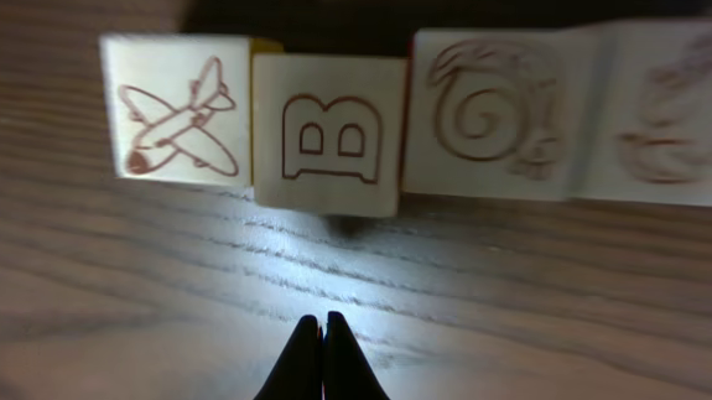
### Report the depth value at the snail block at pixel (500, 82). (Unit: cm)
6.8

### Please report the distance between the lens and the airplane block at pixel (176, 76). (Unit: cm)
7.7

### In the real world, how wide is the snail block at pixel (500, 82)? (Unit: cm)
2.9

